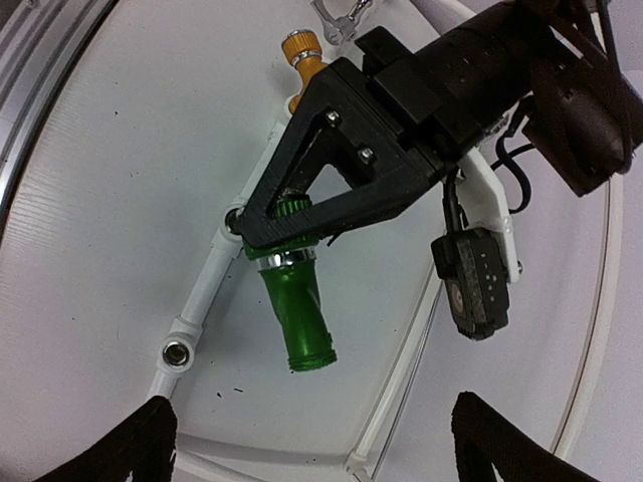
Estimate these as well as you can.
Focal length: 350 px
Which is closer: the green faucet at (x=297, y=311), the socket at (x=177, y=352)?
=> Pretty sure it's the green faucet.
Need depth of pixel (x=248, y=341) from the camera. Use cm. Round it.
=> Looks like 43 cm.
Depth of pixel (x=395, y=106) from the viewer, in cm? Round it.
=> 13 cm or so.
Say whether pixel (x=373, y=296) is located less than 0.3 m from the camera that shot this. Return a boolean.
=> False
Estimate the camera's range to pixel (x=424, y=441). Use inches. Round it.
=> I'd estimate 24 in.
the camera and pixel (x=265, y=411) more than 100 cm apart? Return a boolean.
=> False
